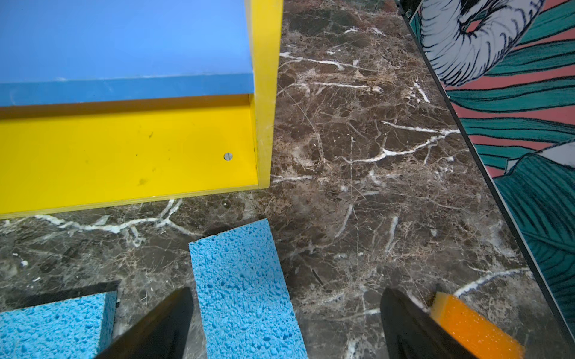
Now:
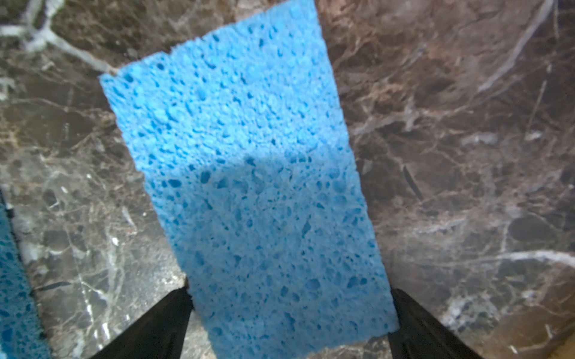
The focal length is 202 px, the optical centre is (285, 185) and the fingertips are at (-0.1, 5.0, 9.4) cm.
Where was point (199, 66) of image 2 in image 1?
[227, 239]
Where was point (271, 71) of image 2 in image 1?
[252, 241]
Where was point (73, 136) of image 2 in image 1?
[165, 262]
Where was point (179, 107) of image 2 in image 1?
[217, 254]
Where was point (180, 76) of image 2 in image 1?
[219, 243]
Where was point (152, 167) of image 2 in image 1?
[201, 279]
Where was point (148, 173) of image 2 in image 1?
[199, 281]
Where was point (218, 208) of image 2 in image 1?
[226, 298]
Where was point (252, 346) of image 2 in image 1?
out of view
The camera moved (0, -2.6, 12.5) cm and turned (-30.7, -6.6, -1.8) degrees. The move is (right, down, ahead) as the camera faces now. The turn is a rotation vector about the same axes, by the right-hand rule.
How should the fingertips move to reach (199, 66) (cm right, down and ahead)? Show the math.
Same point in image 1: (227, 239)
Lens distortion: small, but non-square pixels can throw off triangulation
Depth ~ 7.7 cm
Right of the camera ~ -3.3 cm
Down from the camera ~ -4.3 cm
Offset = (right, down, depth) - fingertips = (-3.3, -4.3, 7.7) - (-0.1, 5.0, 9.4) = (-3.2, -9.3, -1.7) cm
Would the fingertips close on that exact spot? no
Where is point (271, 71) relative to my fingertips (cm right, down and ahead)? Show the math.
Same point in image 1: (252, 241)
Lens distortion: small, but non-square pixels can throw off triangulation
Depth ~ 7.6 cm
Right of the camera ~ -0.5 cm
Down from the camera ~ -4.0 cm
Offset = (right, down, depth) - fingertips = (-0.5, -4.0, 7.6) - (-0.1, 5.0, 9.4) = (-0.4, -9.0, -1.8) cm
Would the fingertips close on that exact spot? no
